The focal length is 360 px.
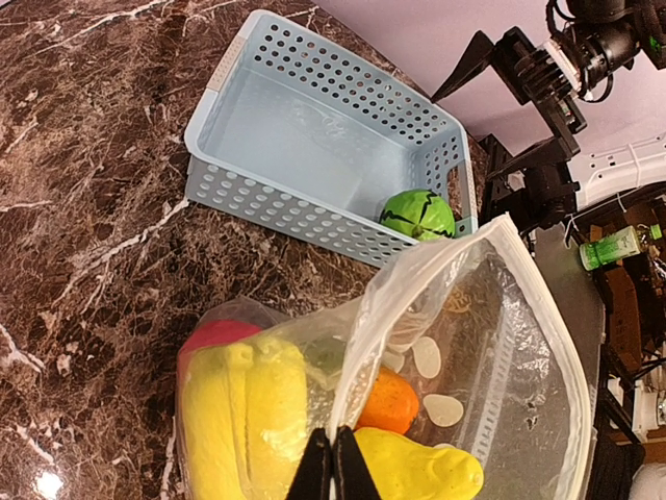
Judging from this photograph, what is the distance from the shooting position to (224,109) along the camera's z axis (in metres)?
0.344

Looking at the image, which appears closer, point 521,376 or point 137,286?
point 521,376

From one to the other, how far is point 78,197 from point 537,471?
375 mm

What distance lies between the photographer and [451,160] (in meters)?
0.412

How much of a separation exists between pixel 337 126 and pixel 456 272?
12.15 inches

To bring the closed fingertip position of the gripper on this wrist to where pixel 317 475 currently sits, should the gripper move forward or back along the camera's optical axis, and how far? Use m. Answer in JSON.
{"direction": "back", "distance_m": 0.025}

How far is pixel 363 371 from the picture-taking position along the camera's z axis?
98 mm

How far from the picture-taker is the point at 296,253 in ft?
1.108

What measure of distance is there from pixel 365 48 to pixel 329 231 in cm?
39.3

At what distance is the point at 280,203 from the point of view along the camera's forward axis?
277mm

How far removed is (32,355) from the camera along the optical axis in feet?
0.646

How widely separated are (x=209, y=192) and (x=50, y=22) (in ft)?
1.035

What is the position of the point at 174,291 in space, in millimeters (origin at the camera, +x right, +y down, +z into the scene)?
(-121, 32, 271)

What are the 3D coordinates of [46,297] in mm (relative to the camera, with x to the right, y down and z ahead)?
(-213, 35, 215)

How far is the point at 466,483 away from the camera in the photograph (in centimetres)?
14.1

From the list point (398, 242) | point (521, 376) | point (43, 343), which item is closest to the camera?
point (521, 376)

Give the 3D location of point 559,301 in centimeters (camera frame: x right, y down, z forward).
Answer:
(44.9, 9.5, 57.7)

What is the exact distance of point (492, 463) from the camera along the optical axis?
161 mm

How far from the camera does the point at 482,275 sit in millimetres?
157

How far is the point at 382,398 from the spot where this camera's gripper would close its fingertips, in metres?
0.118

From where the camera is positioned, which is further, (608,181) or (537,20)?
(537,20)

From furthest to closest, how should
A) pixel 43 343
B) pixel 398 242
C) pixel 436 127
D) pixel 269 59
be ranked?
pixel 436 127
pixel 269 59
pixel 398 242
pixel 43 343

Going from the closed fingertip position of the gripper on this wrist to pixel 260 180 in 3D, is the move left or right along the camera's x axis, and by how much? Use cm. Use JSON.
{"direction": "left", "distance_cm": 4.8}

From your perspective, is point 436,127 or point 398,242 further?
point 436,127

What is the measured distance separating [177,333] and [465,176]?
0.341 m

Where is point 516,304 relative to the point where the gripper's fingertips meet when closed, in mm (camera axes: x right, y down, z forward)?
(92, -28, 65)

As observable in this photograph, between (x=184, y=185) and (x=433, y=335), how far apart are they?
24.2cm
